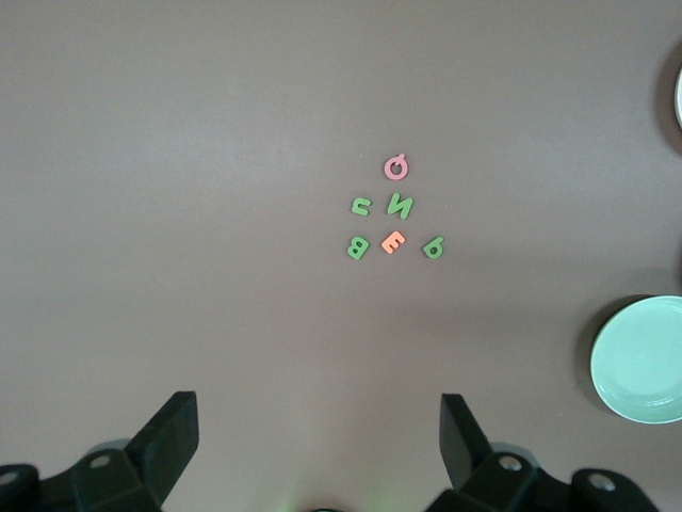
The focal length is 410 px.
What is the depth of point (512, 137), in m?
0.590
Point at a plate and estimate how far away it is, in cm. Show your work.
Pixel: (637, 346)
Edge pixels: (636, 302), (636, 420)
Size in the image = 420 - 302 = 118 px
Real size ≈ 18.3 cm
Depth = focal length * real size / size in the image = 410 * 18.3 / 118 = 63.6 cm
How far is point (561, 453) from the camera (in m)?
0.660
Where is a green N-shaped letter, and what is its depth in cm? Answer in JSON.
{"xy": [396, 205], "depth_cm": 61.1}
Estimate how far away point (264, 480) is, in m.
0.695
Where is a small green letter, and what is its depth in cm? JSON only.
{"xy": [358, 244], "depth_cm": 62.4}
